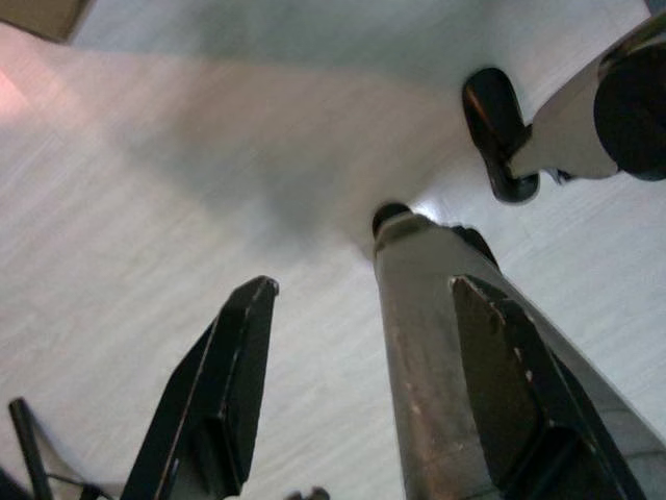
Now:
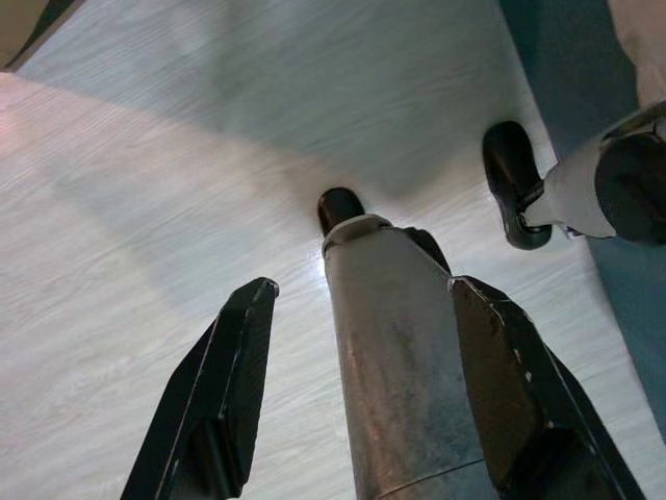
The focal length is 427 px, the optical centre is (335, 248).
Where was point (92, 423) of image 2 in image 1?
hidden
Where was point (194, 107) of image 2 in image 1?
[248, 44]
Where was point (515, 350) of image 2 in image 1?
on the gripper
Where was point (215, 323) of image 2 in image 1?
on the gripper
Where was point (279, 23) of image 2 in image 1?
out of view
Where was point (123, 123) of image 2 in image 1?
[181, 75]
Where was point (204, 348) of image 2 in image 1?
on the gripper
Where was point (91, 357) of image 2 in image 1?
[187, 322]
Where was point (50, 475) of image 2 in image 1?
hidden
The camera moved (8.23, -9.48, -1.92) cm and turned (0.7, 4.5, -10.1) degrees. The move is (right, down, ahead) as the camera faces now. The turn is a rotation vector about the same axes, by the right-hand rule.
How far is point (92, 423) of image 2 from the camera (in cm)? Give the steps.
In image 1: hidden, so can't triangulate
Depth: about 69.0 cm
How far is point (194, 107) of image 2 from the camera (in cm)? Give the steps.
In image 1: (248, 44)
Lens distortion: small
With the camera's turn undone = (248, 44) rotated by (-0.7, -4.5, 10.1) degrees = (251, 32)
Disparity in y = 32 - 107 = -75 px
Pixels from centre = 32 - 248 = -216 px
Depth = (focal length * move down - pixels from centre * move ahead) / disparity = (427 * (-9.48) - (-216) * (-1.92)) / (-75) = (-4047.96 - 414.72) / (-75) = -4462.68 / (-75) = 59.5 cm
